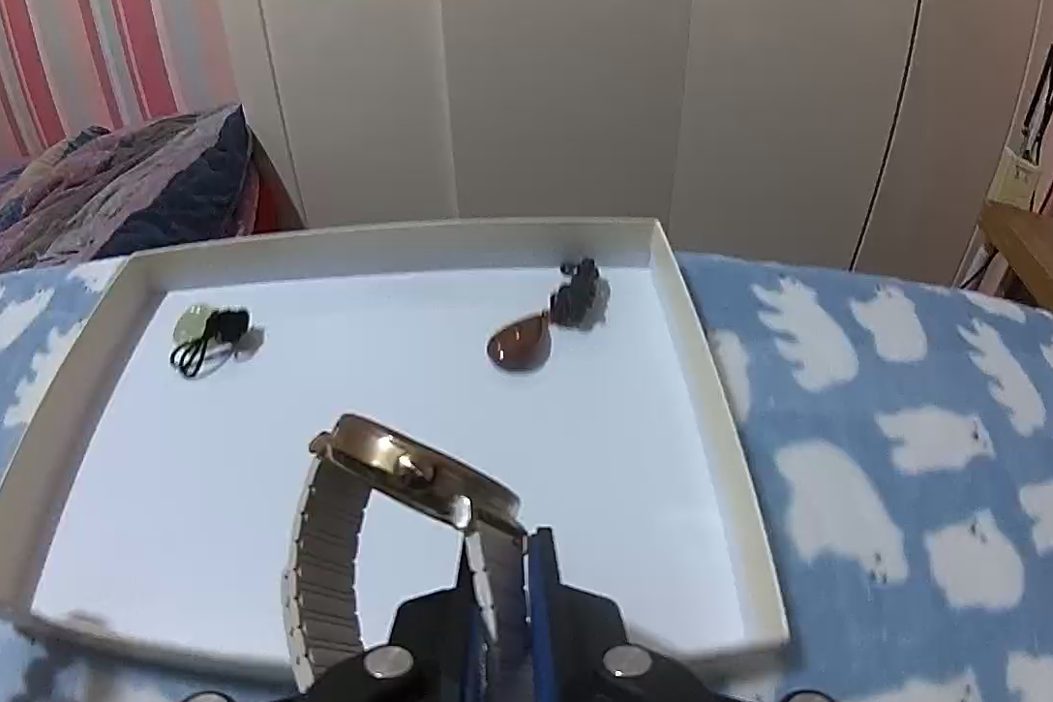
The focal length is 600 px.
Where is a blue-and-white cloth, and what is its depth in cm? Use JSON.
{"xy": [982, 583], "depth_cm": 19.3}
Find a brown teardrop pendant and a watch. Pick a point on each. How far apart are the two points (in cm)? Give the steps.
Brown teardrop pendant: pixel (520, 347), depth ≈ 28.7 cm
Watch: pixel (358, 456), depth ≈ 10.9 cm
Difference in the image plane ≈ 4.9 cm
Depth difference = 28.7 − 10.9 = 17.8 cm
Straight-line distance = √(difference in the image plane² + depth difference²) = √(4.9² + 17.8²) = 18.5 cm
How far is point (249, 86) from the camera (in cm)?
91.2
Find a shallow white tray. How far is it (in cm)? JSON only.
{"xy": [138, 526], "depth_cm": 23.1}
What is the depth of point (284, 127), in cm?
97.3
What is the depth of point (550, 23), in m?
0.82
